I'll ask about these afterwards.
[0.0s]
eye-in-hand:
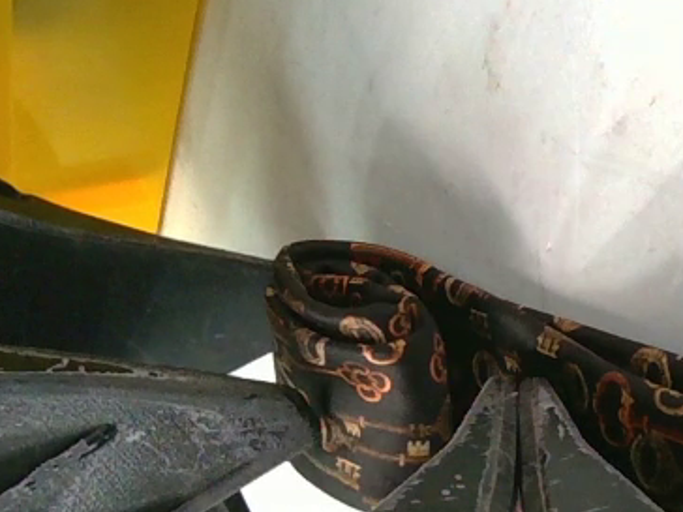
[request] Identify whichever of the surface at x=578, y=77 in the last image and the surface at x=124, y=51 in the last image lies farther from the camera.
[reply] surface at x=124, y=51 in the last image
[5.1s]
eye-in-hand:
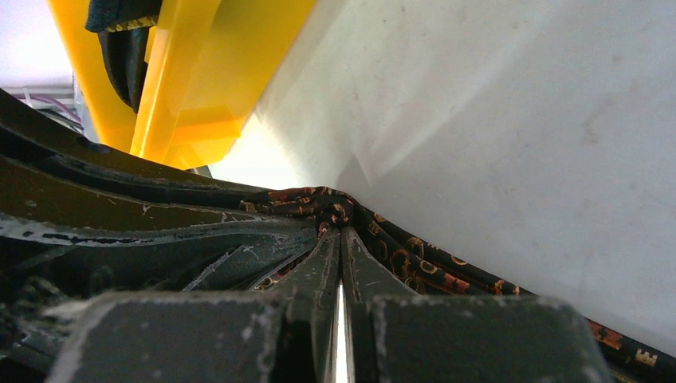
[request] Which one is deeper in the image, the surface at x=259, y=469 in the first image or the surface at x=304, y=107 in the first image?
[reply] surface at x=304, y=107 in the first image
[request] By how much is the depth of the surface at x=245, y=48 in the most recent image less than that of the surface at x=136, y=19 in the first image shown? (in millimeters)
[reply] 90
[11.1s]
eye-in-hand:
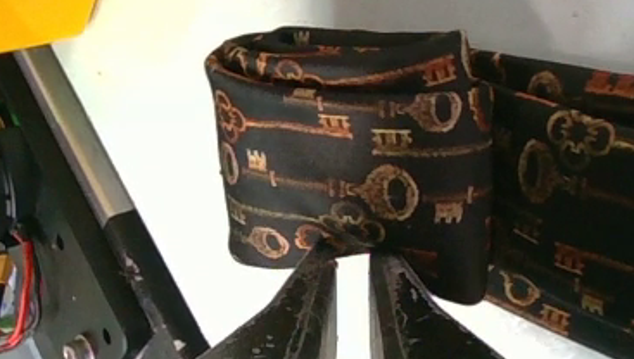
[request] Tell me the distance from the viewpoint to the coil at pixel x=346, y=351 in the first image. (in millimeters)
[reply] 148
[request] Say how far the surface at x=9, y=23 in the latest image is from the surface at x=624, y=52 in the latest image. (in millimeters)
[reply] 171
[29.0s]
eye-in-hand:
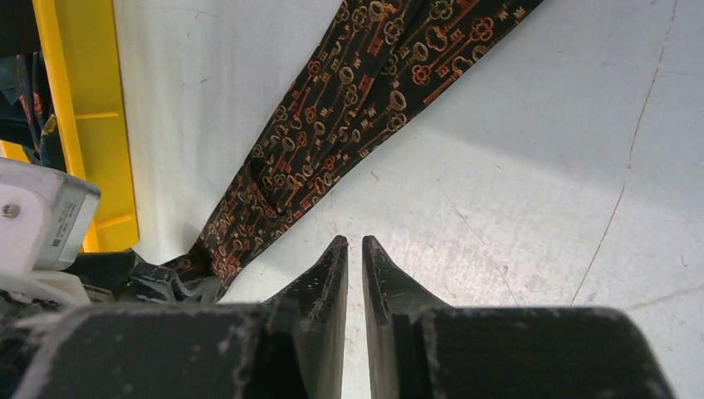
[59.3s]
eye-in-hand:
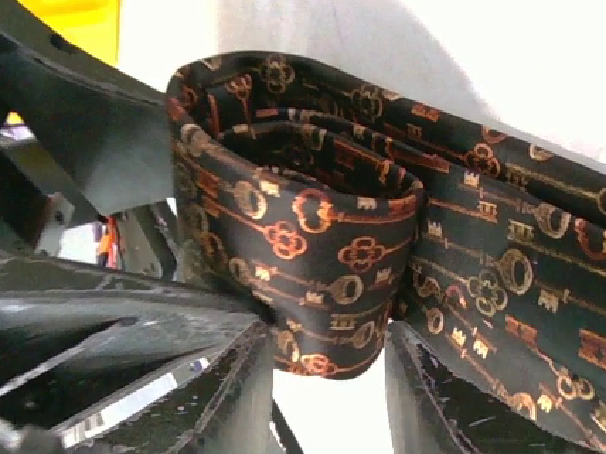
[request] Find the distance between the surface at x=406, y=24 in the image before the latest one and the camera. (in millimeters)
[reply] 172
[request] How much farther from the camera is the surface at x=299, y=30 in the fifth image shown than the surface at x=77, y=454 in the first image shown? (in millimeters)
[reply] 38
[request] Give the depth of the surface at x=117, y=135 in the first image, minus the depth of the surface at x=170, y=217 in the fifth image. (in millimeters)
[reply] -94
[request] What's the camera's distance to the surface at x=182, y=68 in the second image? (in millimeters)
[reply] 121
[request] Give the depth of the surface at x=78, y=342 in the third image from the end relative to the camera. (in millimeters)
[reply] 290
